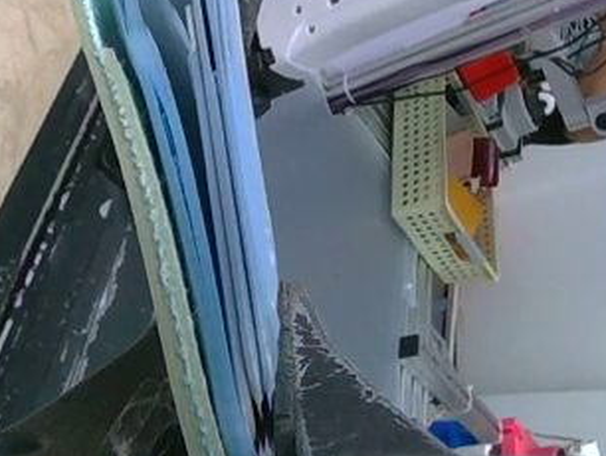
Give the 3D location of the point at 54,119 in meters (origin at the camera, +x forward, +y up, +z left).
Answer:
(0.583, 0.083, 0.191)

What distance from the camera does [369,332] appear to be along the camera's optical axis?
926 mm

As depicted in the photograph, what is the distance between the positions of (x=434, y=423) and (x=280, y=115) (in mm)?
458

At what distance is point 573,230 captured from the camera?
3298 millimetres

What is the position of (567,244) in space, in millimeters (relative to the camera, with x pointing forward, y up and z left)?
(3281, -67, -1114)

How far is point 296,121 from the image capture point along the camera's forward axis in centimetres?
90.2

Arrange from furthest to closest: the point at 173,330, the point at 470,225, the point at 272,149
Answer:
the point at 470,225 → the point at 272,149 → the point at 173,330

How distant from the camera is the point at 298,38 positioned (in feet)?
1.843

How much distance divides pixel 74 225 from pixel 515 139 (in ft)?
3.965

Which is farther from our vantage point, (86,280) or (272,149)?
(272,149)

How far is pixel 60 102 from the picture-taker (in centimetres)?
59.3

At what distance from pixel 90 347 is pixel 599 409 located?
8.363ft

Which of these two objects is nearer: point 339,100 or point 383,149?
point 339,100

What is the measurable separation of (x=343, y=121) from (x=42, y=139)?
20.53 inches

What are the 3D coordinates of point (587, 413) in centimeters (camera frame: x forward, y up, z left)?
(276.3, -64.5, -99.5)

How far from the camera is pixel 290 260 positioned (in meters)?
0.813

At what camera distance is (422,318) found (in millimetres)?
1072

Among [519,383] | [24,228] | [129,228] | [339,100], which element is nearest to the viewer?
[24,228]

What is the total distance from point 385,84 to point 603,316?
233.7 cm

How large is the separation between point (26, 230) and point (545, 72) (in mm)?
669

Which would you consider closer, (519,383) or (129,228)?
(129,228)

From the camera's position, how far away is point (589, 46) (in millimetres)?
907

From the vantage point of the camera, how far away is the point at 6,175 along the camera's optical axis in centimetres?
53.1
